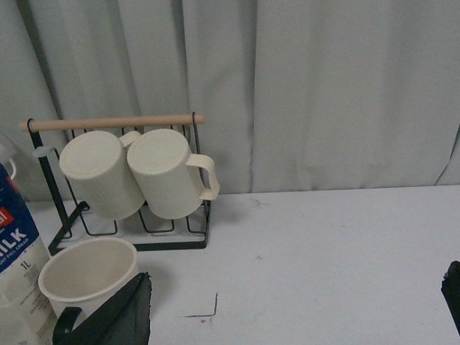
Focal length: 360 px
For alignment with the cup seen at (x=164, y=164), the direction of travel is left.
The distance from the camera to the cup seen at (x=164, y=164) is 41.7 cm.
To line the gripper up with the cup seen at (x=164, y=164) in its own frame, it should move 11.3 cm to the left and 11.0 cm down.
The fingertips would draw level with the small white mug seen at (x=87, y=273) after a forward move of 23.1 cm.
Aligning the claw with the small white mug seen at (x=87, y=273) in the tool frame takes 19.8 cm to the left and 21.2 cm down.
